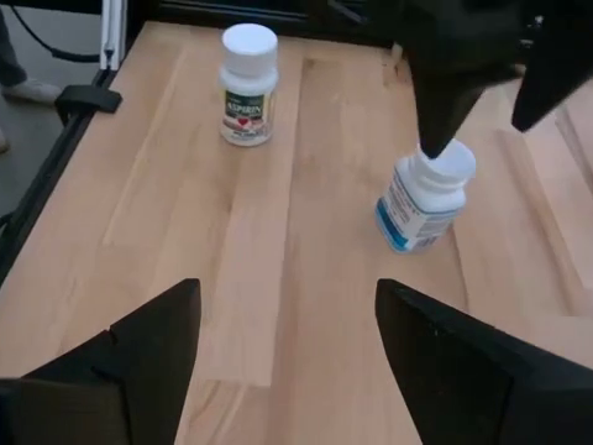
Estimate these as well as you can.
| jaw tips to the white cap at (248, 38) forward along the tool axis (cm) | 25 |
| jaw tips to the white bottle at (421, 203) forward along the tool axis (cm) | 16 |
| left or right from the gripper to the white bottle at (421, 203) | right |
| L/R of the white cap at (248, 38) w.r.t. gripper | left |
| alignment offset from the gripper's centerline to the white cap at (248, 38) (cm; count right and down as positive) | (-2, -8) |
